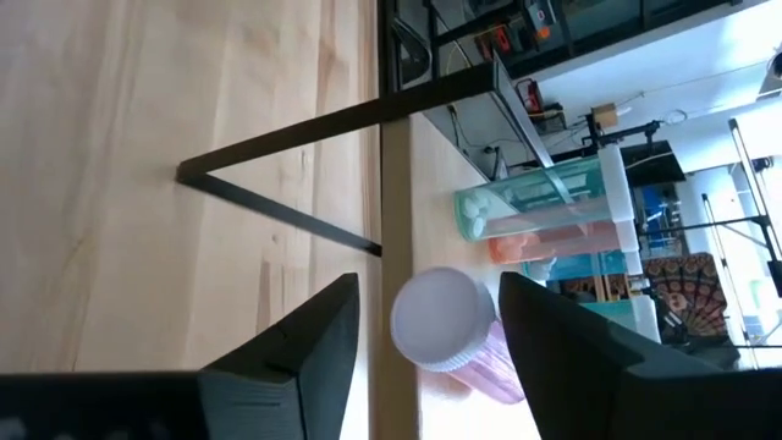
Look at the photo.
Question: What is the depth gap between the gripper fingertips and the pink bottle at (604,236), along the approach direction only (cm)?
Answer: 6

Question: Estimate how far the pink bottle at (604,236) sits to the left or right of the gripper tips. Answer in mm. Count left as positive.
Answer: -75

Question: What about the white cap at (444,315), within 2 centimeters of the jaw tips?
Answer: Yes

